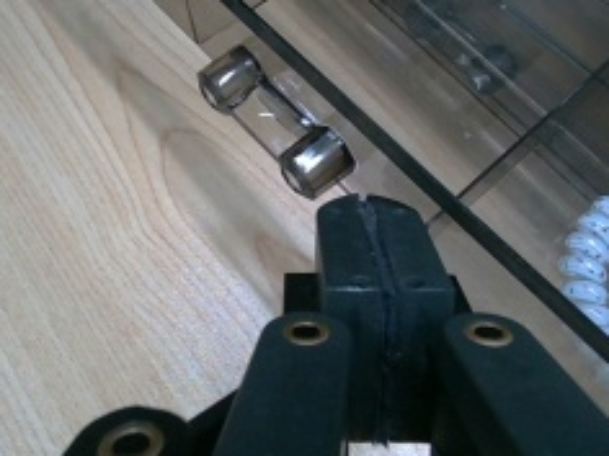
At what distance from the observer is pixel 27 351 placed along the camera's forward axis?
0.447 feet

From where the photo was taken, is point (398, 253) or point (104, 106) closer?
point (398, 253)

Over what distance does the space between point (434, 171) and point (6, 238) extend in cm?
11.7

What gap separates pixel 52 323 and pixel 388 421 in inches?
3.73

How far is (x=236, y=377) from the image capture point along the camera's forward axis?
0.446ft

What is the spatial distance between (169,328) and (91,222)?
3.6 centimetres

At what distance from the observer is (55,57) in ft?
0.560

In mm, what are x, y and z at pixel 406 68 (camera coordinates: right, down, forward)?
(32, -51, 176)

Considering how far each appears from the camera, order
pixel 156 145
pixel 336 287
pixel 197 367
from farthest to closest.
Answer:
1. pixel 156 145
2. pixel 197 367
3. pixel 336 287

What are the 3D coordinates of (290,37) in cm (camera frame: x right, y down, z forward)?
(-0.4, -6.1, 17.8)

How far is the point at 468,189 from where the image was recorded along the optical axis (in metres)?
0.159

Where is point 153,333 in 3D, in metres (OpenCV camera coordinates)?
(-0.037, 0.026, 0.139)

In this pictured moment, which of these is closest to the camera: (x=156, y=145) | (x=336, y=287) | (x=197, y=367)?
(x=336, y=287)

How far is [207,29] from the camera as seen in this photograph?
17.8 cm

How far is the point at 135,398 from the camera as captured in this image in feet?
0.436

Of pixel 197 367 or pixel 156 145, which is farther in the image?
pixel 156 145

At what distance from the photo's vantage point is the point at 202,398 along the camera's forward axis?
13.4 cm

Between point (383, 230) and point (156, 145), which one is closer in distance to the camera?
point (383, 230)

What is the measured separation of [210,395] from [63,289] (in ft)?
0.151

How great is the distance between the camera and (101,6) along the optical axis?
18.0 centimetres

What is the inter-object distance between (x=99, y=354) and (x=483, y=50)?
146mm

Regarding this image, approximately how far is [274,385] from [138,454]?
0.050 ft

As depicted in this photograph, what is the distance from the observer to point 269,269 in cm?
14.7
